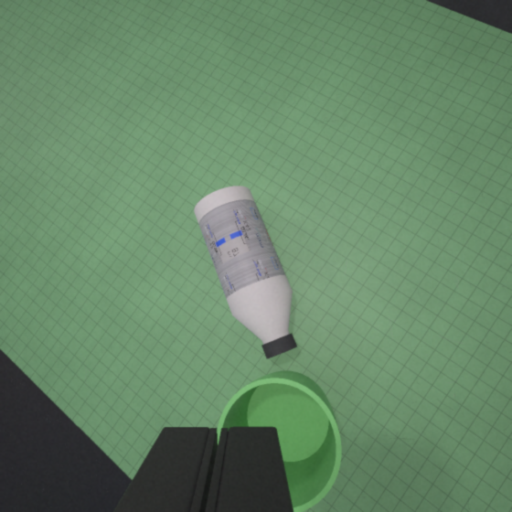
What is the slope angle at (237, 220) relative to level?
About 19 deg
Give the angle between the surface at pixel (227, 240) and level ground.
About 10 deg
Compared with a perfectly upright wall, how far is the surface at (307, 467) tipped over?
About 4 deg
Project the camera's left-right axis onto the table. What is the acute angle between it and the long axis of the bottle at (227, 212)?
About 68 deg
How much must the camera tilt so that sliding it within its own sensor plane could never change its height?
About 15 deg
